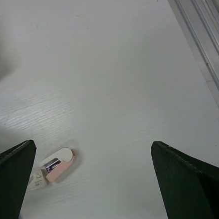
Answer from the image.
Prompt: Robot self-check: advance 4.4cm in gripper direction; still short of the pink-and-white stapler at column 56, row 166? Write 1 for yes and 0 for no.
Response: 1

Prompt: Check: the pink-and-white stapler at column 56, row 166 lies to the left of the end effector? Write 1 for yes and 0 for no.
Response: 1

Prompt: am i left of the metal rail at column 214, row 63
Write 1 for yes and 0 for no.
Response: 1

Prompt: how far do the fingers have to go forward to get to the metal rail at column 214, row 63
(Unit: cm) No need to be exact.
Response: 25cm

